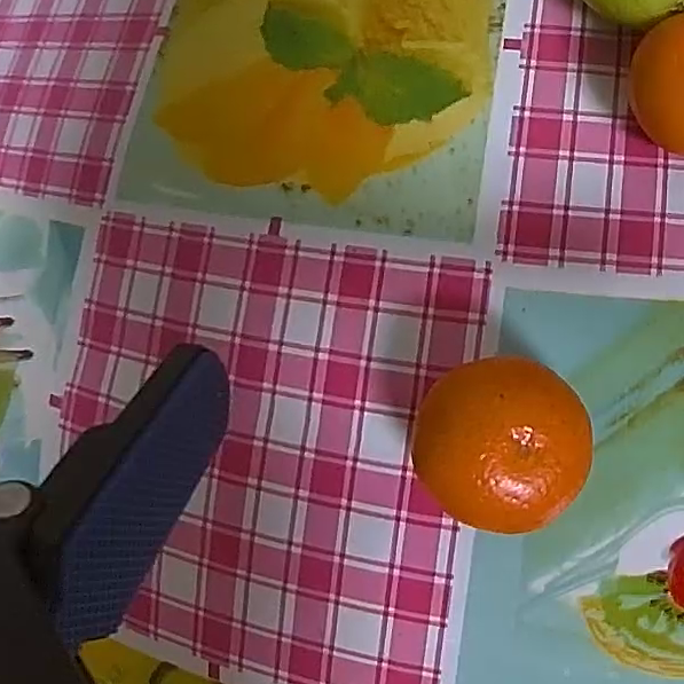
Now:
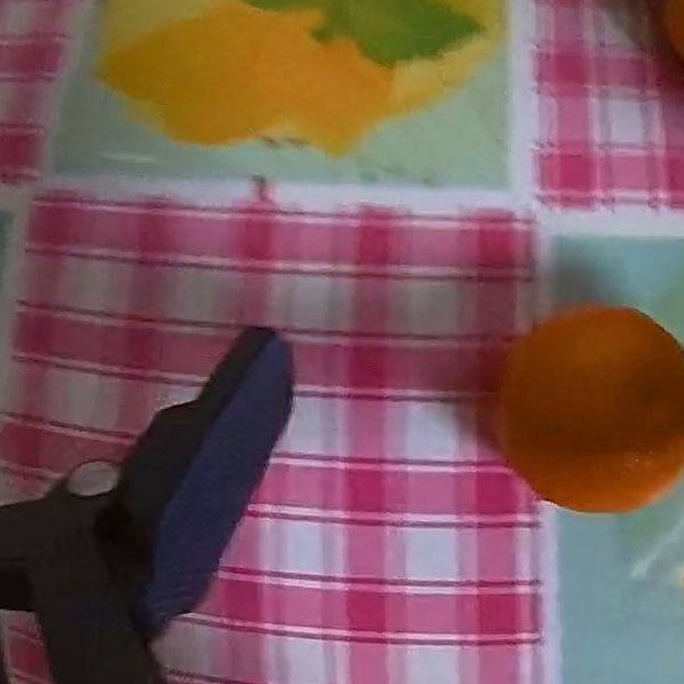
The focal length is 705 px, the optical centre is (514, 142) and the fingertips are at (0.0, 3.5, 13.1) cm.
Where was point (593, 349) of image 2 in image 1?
[490, 396]
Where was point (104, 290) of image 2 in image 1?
[151, 297]
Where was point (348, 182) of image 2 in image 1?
[343, 226]
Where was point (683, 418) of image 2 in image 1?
[573, 466]
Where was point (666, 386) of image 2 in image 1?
[558, 435]
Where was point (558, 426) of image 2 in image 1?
[453, 458]
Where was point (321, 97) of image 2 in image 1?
[328, 152]
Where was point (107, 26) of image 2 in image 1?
[164, 78]
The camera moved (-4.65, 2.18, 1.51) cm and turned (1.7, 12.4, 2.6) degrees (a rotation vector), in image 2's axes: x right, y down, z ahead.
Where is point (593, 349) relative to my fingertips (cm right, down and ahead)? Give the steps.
Match in image 1: (490, 396)
Lens distortion: small
Corrected for the turn = (490, 396) rotated by (-1.7, -12.4, -2.6) degrees = (345, 432)
Parallax in x = 345 - 593 = -248 px
Pixels from centre = 345 - 514 = -169 px
Depth = (focal length × move right - pixels from centre × move ahead) / parallax = (705 × (-4.65) - (-169) × 1.51) / (-248) = (-3278.25 - (-255.19)) / (-248) = -3023.06 / (-248) = 12.2 cm
Right of the camera = (x - centre x) × depth / focal length = (593 - 514) × 12.2 / 705 = 1.4 cm
Down from the camera = (y - centre y) × depth / focal length = (349 - 142) × 12.2 / 705 = 3.6 cm
From the fingertips = (right, down, depth) - fingertips = (1.4, 3.6, 12.2) - (0.0, 3.5, 13.1) = (1.4, 0.1, -0.9) cm
Between the fingers? yes
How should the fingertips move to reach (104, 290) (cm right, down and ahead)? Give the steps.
Match in image 1: (151, 297)
Lens distortion: noticeable, but triangulation still works here
Corrected for the turn = (151, 297) rotated by (-1.7, -12.4, -2.6) degrees = (-65, 368)
Parallax in x = -65 - 104 = -169 px
Pixels from centre = -65 - 514 = -579 px
Depth = (focal length × move right - pixels from centre × move ahead) / parallax = (705 × (-4.65) - (-579) × 1.51) / (-169) = (-3278.25 - (-874.29)) / (-169) = -2403.96 / (-169) = 14.2 cm
Right of the camera ≈ -9.5 cm
Down from the camera ≈ 3.5 cm
From the fingertips = (right, down, depth) - fingertips = (-9.5, 3.5, 14.2) - (0.0, 3.5, 13.1) = (-9.5, 0.0, 1.1) cm
Between the fingers? no
